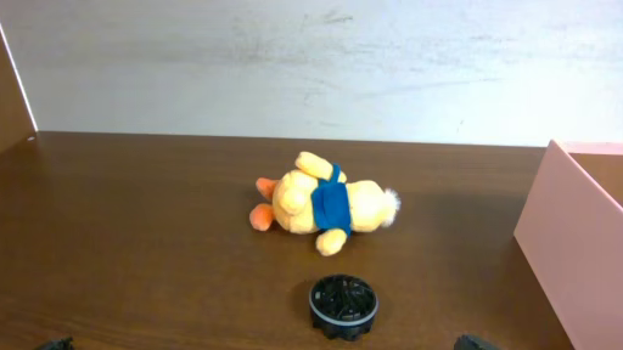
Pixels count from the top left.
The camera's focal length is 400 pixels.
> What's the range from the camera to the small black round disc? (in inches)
The depth of the small black round disc is 12.1 inches.
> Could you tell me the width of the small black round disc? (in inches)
Measured across, the small black round disc comes to 2.0 inches.
